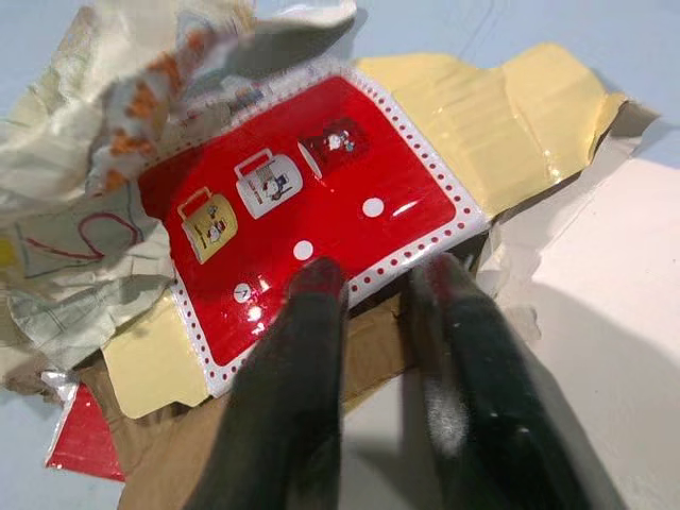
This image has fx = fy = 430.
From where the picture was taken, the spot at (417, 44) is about 165 mm away.
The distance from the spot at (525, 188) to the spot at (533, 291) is 27 mm.
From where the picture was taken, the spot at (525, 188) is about 111 mm away.
